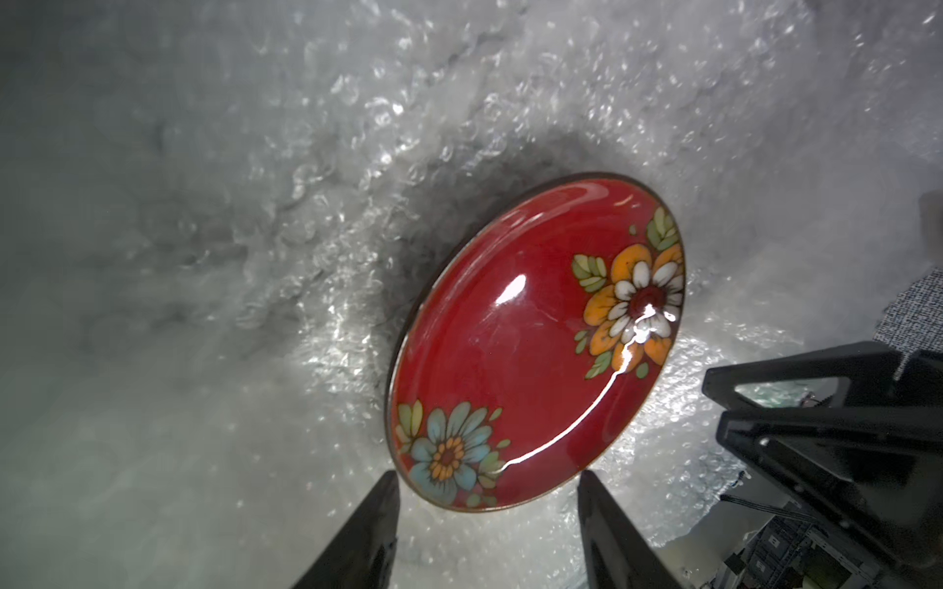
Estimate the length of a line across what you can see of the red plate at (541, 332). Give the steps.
Actual span ≈ 14.7 cm
Edge pixels: (419, 493), (655, 195)
Apparent span = √((655 − 419)² + (493 − 195)²) = 380 px
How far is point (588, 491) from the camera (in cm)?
8.4
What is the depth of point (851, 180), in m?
0.26
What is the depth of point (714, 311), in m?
0.24
